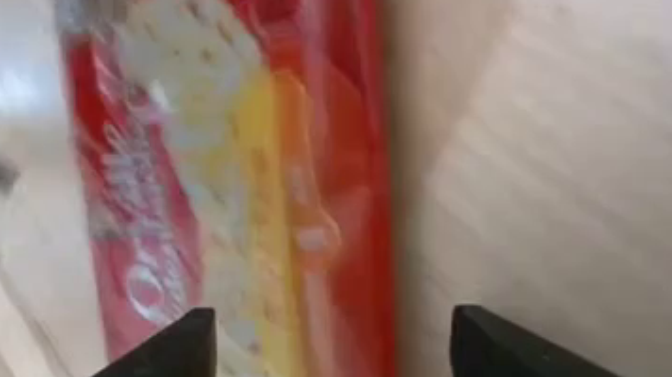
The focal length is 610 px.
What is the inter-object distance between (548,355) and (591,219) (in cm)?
2.4

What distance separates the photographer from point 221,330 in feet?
0.450

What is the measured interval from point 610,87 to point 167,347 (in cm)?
7.4

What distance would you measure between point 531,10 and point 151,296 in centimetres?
11.0

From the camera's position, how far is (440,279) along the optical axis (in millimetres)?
115

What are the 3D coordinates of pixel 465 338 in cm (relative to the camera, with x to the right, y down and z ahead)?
(2.1, 2.5, 10.1)

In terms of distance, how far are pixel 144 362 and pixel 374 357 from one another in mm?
52

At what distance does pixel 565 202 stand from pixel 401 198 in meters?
0.030

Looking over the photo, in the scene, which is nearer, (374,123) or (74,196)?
(374,123)

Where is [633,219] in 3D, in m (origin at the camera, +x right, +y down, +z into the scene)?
(0.043, 0.005, 0.093)

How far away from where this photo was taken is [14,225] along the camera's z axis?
23.7cm

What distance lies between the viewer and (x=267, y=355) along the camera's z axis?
0.129m

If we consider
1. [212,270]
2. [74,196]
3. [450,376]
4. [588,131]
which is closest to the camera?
[588,131]

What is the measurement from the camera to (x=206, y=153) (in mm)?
131

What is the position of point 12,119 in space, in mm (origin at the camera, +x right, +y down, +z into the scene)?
(-124, -27, 224)

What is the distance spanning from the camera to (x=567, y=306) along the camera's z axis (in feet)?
0.331

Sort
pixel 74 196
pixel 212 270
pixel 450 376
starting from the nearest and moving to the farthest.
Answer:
pixel 450 376 < pixel 212 270 < pixel 74 196

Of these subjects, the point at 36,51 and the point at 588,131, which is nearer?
the point at 588,131

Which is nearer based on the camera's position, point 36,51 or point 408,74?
point 408,74

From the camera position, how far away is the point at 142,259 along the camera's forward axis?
0.153 m

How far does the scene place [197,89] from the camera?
130mm

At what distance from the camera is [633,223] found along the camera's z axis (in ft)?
0.306

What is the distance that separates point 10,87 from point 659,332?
0.725ft
